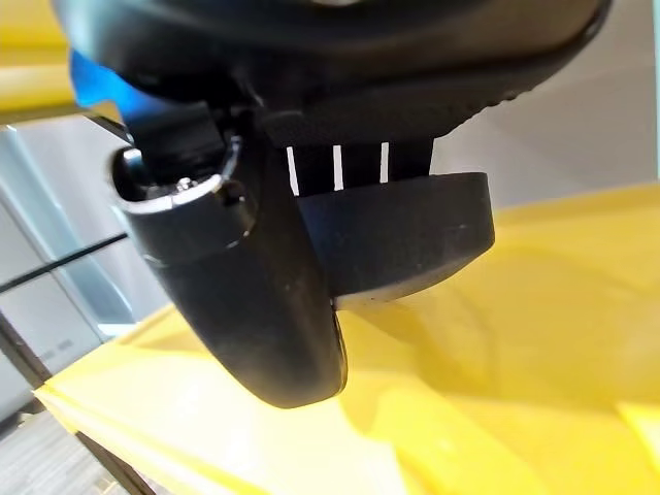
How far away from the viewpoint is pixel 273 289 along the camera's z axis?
6.5 centimetres

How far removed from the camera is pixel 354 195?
87 millimetres

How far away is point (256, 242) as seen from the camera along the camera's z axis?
60 mm

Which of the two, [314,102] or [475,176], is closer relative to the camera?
[314,102]

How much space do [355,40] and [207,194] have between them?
0.108 ft

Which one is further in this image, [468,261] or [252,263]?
[468,261]

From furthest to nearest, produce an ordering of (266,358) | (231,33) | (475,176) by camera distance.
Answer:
(475,176) > (266,358) > (231,33)

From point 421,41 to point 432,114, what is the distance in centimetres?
1.8

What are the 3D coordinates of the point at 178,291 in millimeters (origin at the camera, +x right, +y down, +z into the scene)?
(-30, 7, 63)

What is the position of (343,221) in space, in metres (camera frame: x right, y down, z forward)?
(0.004, -0.009, 0.086)

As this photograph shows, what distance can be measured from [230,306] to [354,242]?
0.122 feet

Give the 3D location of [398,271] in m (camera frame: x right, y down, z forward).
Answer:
(0.020, 0.005, 0.088)

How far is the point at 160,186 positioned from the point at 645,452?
0.684 feet

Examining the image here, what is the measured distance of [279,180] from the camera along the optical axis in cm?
6.7

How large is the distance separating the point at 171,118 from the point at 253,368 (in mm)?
55

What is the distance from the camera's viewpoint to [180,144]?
0.057m

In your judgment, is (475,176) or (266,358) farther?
(475,176)

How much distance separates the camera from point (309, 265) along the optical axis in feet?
0.240

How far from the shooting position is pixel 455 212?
0.095 m

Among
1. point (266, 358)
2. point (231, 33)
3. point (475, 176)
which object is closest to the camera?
point (231, 33)

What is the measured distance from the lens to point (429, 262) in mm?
90

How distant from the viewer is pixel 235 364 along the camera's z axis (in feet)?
0.242

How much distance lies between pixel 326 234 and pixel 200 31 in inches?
2.00
